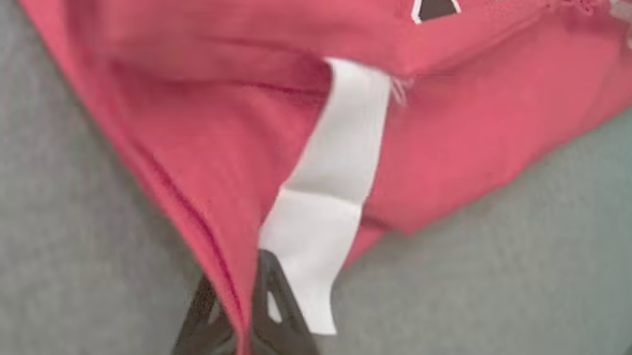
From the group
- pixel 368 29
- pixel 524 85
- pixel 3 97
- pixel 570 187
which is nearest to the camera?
pixel 3 97

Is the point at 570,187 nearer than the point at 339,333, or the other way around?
the point at 339,333

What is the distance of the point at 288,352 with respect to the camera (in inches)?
2.91

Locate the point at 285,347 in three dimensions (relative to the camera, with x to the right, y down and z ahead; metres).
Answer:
(-0.005, 0.029, 0.075)

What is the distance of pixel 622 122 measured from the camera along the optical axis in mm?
291

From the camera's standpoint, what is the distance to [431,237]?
0.161 meters

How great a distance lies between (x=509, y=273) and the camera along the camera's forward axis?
18.8 centimetres

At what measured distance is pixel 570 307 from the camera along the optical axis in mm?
219

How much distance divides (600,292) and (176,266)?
225 millimetres

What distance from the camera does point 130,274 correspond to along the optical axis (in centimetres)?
9.6

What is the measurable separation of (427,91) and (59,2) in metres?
0.119

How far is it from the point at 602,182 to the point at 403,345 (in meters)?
0.172

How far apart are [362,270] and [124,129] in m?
0.079

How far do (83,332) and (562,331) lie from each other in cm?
20.4

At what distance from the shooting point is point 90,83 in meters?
0.097

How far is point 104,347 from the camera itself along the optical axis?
89mm

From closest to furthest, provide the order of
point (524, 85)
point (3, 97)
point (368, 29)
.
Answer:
point (3, 97) → point (368, 29) → point (524, 85)

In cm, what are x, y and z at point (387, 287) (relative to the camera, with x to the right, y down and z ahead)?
(2.2, 3.4, 14.4)

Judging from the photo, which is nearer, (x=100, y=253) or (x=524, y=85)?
(x=100, y=253)

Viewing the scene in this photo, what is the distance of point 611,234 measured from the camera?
0.259 metres

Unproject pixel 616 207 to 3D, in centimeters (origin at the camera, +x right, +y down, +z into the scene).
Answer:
(15.9, 1.7, 26.6)

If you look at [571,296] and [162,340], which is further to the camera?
[571,296]

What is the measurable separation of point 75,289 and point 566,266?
0.208 metres
